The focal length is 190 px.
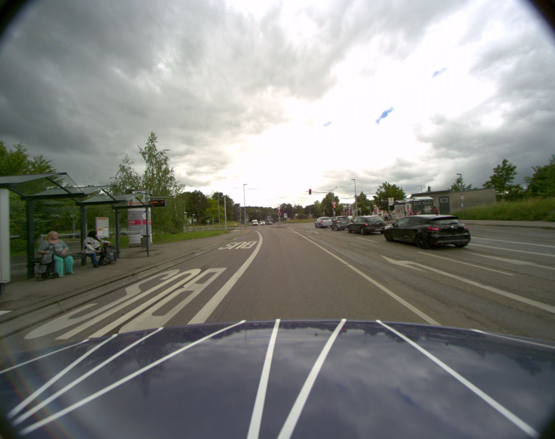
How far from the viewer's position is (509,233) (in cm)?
1137

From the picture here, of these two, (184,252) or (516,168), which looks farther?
(516,168)

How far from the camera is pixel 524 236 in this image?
394 inches

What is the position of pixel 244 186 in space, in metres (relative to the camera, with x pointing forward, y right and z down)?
(34.26, -6.05, -6.15)

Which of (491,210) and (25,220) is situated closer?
(25,220)

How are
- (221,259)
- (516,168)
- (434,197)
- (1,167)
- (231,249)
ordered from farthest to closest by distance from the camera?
1. (434,197)
2. (516,168)
3. (1,167)
4. (231,249)
5. (221,259)

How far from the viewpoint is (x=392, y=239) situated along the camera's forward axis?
10.5 m

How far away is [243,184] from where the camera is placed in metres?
34.3

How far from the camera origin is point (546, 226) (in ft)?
39.3

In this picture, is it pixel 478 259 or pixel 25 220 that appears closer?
pixel 25 220

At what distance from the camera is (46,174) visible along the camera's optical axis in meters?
20.2

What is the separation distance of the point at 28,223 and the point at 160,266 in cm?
366

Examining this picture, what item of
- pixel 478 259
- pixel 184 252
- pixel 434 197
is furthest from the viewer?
pixel 434 197

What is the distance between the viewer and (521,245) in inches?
331

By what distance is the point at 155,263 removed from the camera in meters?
7.99

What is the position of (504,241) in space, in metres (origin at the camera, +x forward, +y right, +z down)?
(9.28, 10.74, 0.94)

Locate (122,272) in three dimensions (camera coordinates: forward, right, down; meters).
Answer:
(6.51, -5.20, 1.70)

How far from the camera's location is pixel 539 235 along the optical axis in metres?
10.1

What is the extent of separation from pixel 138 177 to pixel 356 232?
21.2 m

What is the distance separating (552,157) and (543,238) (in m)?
19.2

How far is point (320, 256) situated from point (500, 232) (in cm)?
1251

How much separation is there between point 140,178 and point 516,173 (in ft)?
125

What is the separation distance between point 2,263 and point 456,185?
5652cm
